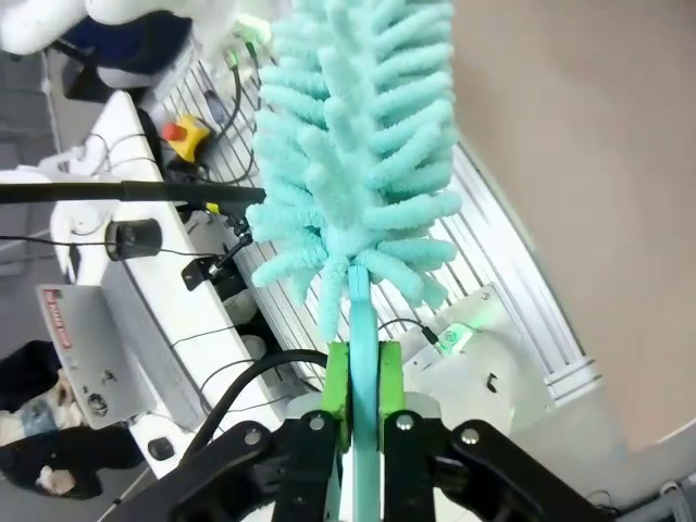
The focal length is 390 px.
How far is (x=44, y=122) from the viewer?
2708 mm

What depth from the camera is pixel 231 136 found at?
751mm

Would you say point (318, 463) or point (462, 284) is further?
point (462, 284)

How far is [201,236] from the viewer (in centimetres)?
77.3

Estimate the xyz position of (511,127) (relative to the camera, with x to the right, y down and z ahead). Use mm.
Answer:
(188, -161, 406)

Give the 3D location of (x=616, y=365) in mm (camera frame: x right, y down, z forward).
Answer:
(318, 116, 382)

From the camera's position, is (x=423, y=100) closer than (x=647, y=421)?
Yes

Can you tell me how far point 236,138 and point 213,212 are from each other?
0.524ft

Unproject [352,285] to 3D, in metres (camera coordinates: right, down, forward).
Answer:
(0.001, 0.005, 0.118)

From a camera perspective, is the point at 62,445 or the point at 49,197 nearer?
the point at 49,197

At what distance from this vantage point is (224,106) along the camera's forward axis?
2.446ft

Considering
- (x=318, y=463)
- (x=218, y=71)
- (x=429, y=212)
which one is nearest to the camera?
(x=318, y=463)

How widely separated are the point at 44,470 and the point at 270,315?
114.9cm

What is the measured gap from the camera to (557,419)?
3.967 ft

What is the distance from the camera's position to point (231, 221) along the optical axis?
759mm

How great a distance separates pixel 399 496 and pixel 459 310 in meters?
0.55

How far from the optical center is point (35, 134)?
2629mm

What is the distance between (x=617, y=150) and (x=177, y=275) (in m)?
0.76

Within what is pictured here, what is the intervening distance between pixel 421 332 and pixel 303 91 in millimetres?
551

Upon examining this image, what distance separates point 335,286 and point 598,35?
1.512ft

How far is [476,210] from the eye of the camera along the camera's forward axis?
563 mm

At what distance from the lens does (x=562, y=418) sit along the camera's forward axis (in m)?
1.20

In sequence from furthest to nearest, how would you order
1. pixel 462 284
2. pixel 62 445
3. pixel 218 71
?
1. pixel 62 445
2. pixel 218 71
3. pixel 462 284
